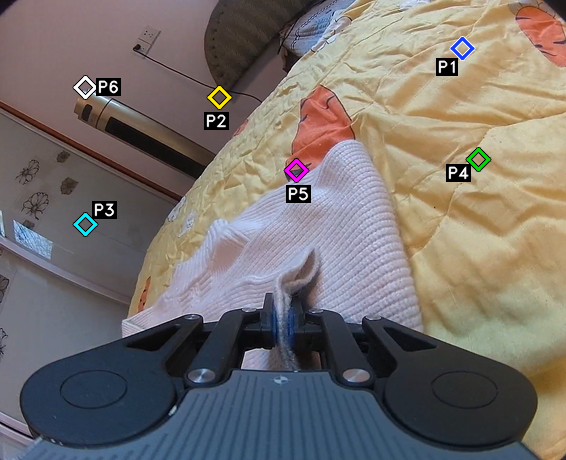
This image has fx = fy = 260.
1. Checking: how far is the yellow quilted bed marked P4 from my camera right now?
I'd estimate 107 mm.
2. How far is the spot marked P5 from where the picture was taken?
That's 259 mm.
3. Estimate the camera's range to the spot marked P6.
I'd say 969 mm.
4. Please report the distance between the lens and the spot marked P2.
I'd say 1153 mm.
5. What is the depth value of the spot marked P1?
Looks like 132 mm.
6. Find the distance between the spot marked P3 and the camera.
Close to 1046 mm.
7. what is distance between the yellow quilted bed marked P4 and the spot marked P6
My estimate is 1633 mm.
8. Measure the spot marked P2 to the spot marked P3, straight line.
About 914 mm.
